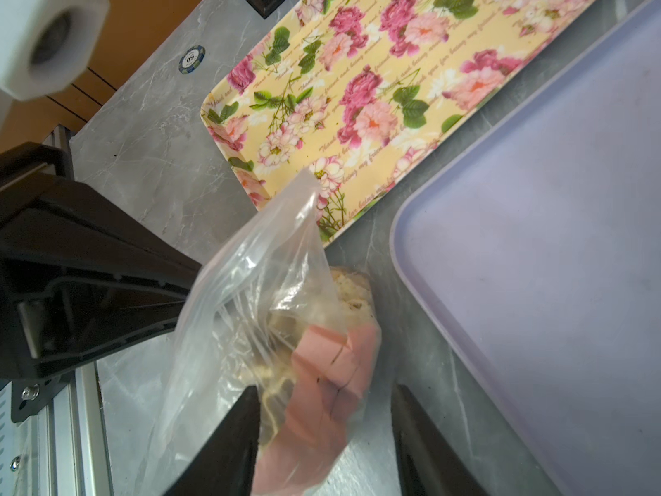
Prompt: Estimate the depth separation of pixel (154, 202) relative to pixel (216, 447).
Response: 212 mm

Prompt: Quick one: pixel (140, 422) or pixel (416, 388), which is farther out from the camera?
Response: pixel (140, 422)

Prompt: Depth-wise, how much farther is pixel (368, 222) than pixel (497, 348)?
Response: 48 mm

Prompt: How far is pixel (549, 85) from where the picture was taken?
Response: 156 mm

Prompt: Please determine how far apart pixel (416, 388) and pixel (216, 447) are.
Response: 111 mm

